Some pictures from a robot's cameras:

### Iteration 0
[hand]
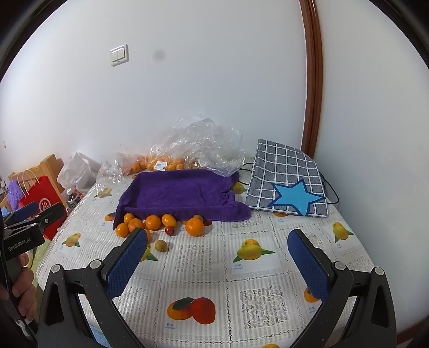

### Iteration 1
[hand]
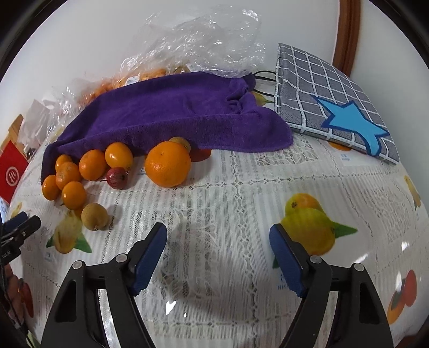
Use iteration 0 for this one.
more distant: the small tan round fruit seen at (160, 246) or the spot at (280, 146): The spot at (280, 146)
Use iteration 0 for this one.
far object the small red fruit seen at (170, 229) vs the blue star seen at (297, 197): The blue star
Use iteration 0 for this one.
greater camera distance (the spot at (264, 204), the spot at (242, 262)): The spot at (264, 204)
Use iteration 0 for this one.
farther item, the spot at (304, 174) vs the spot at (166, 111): The spot at (166, 111)
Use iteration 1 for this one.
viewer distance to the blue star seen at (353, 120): 19.0 centimetres
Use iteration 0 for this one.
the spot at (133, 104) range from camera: 59.2 centimetres
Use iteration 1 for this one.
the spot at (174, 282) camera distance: 9.9 centimetres
